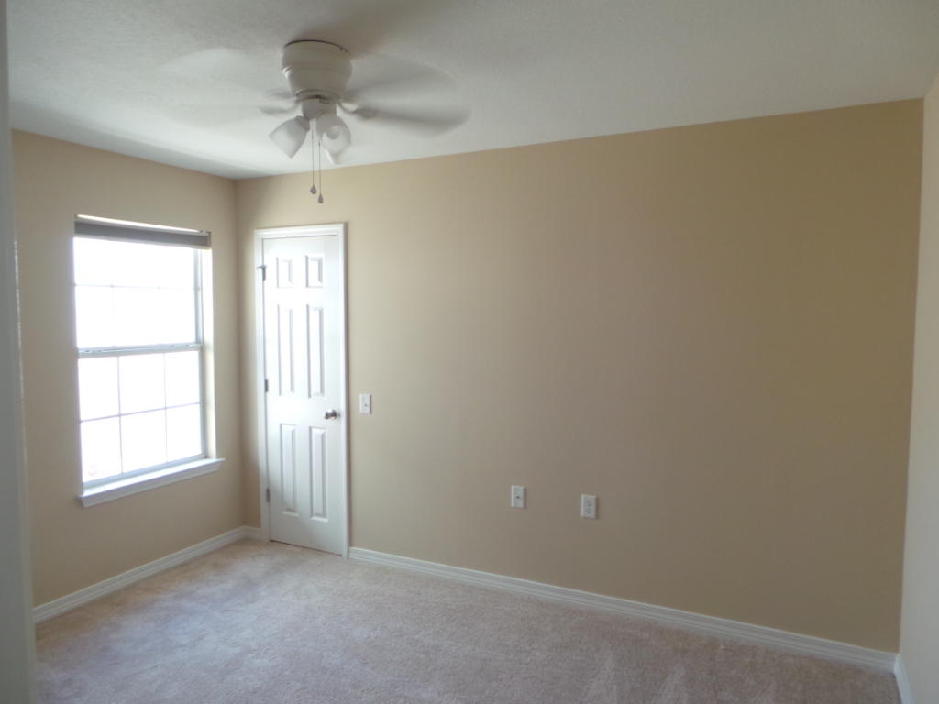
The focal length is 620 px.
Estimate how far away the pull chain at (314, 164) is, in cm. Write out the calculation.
Edge pixels: (313, 128), (313, 196)
Actual size ~ 22.7 cm
Apparent size = 196 - 128 = 68 px
Distance from the camera = focal length * actual size / apparent size = 620 * 22.7 / 68 = 207.0 cm
